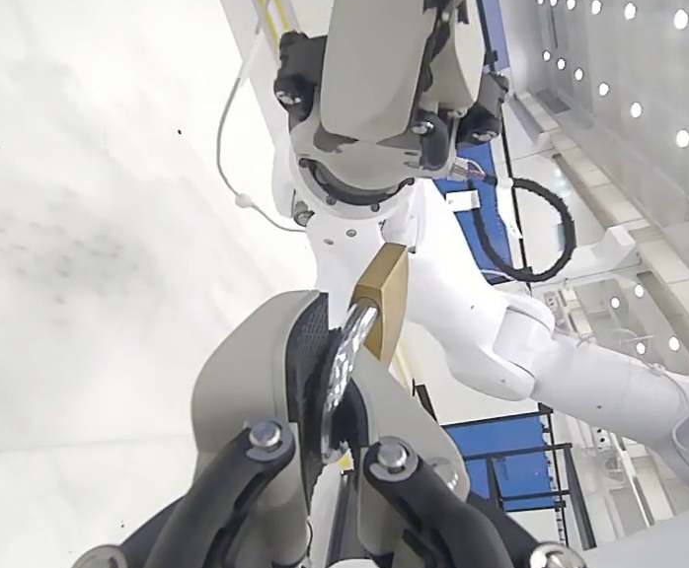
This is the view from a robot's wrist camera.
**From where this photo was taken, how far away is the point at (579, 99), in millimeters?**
7523

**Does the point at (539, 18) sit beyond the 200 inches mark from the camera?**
Yep.

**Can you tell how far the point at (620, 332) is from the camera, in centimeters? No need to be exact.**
645

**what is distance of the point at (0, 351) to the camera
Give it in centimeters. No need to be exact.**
23

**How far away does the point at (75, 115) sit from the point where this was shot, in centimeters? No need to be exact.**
32

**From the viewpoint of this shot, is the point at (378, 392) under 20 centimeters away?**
Yep.

